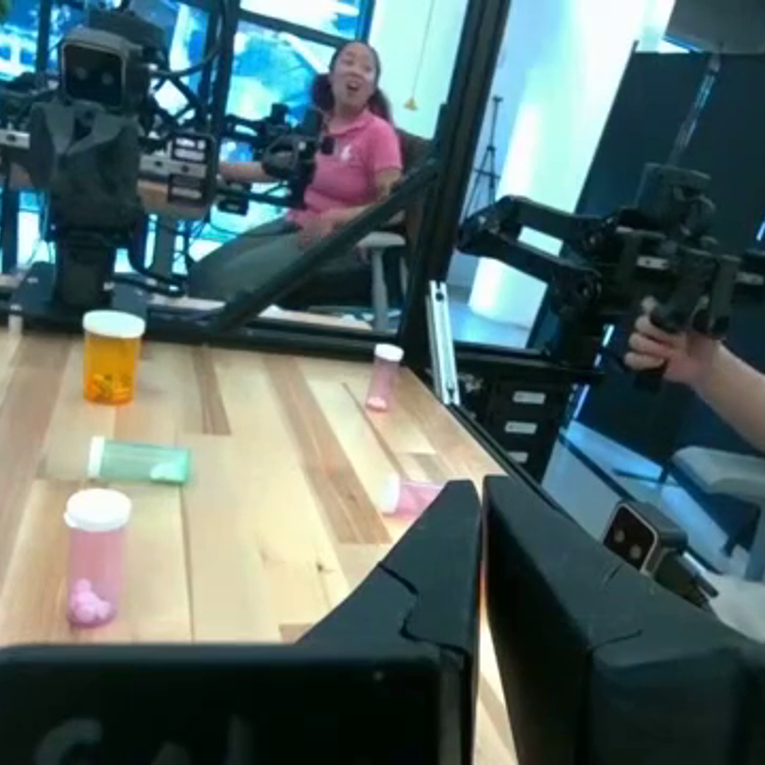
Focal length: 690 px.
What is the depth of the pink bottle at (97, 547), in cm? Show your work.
Real span ≈ 6.7 cm
Opposite edges: (97, 489), (97, 625)
Apparent span = 625 − 489 = 136 px
Distance from the camera = focal length × real span / apparent span = 690 × 6.7 / 136 = 34.0 cm
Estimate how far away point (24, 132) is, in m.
0.523
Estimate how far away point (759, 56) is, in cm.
266.2
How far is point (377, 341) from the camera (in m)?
0.839
